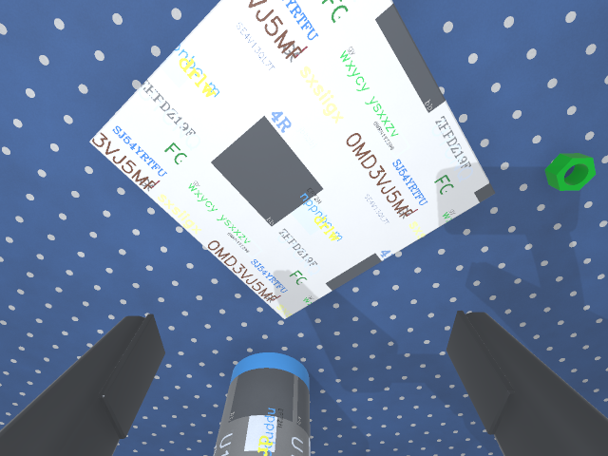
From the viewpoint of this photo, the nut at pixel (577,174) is 18.4cm away.
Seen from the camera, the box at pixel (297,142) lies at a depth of 15.3cm.
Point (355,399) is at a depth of 29.2cm.
